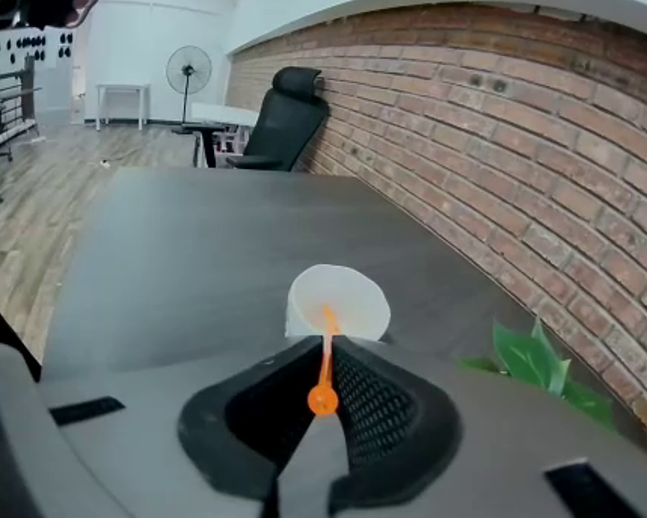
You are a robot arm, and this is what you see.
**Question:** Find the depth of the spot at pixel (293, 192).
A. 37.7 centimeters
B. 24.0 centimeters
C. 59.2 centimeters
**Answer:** C

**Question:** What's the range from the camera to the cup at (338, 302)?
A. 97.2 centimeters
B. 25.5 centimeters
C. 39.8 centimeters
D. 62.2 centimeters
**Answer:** B

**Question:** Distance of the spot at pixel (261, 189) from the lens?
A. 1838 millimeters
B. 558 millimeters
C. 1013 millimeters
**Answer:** B

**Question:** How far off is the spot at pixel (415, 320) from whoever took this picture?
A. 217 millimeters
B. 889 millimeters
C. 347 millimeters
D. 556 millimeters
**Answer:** C

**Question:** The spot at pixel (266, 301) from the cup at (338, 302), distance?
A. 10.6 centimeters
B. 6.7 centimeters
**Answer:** A

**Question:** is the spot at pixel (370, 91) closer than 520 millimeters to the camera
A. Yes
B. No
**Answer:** B

